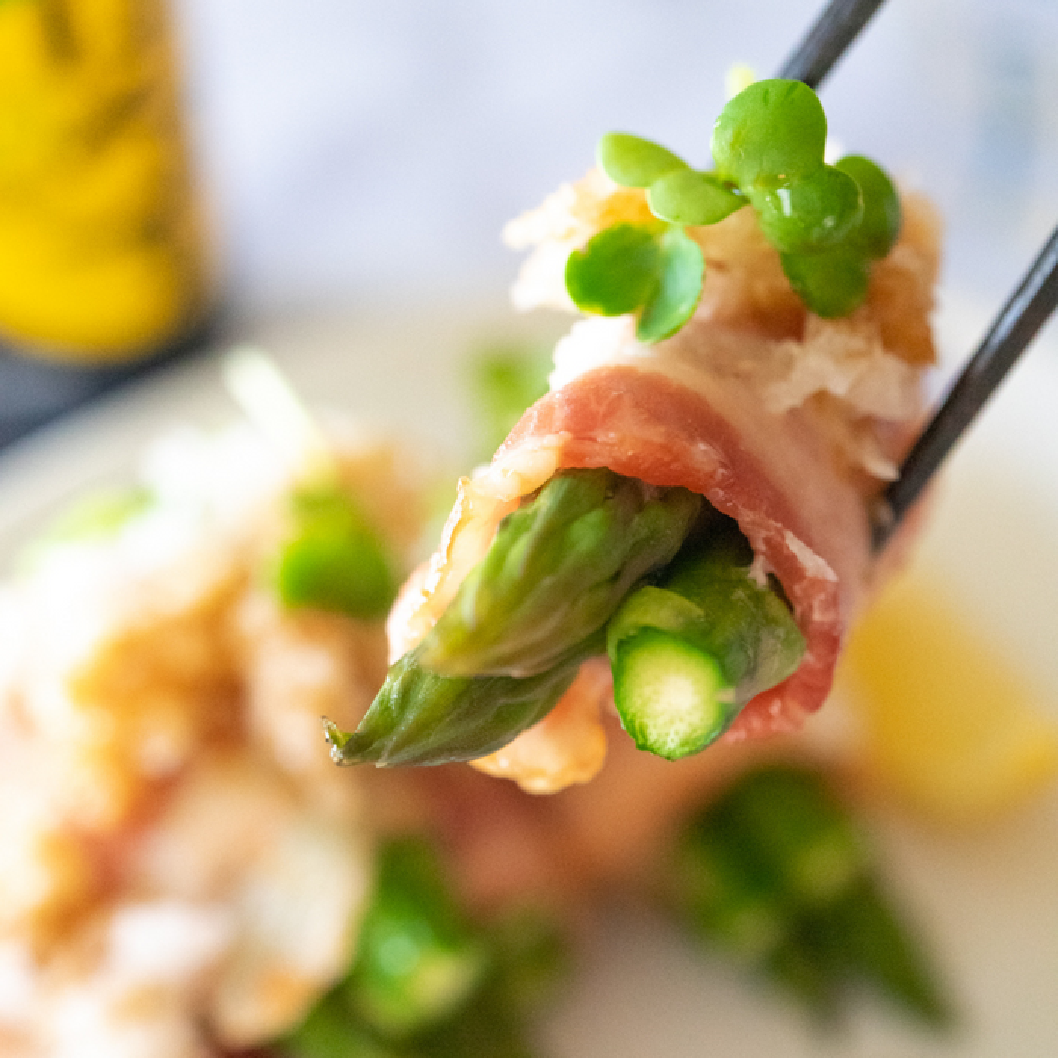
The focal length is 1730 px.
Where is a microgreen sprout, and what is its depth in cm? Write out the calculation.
Location: (759, 179)
Edges: (569, 260), (886, 176)
Apparent size = √((886 − 569)² + (260 − 176)²) = 328 px
Physical size ≈ 2.9 cm
Distance from the camera = focal length × physical size / apparent size = 1730 × 2.9 / 328 = 15.3 cm
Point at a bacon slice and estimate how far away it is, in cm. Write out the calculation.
Location: (720, 448)
Edges: (393, 656), (933, 275)
Apparent size = √((933 − 393)² + (656 − 275)²) = 661 px
Physical size ≈ 5.9 cm
Distance from the camera = focal length × physical size / apparent size = 1730 × 5.9 / 661 = 15.4 cm
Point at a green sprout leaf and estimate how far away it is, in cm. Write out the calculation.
Location: (638, 277)
Edges: (566, 268), (700, 284)
Apparent size = √((700 − 566)² + (284 − 268)²) = 135 px
Physical size ≈ 1.2 cm
Distance from the camera = focal length × physical size / apparent size = 1730 × 1.2 / 135 = 15.4 cm
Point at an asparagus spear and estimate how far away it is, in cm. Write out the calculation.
Location: (522, 621)
Edges: (349, 764), (655, 488)
Apparent size = √((655 − 349)² + (764 − 488)²) = 412 px
Physical size ≈ 3.3 cm
Distance from the camera = focal length × physical size / apparent size = 1730 × 3.3 / 412 = 13.9 cm
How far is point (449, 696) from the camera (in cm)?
13.8
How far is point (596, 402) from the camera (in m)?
0.147
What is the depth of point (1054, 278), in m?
0.152
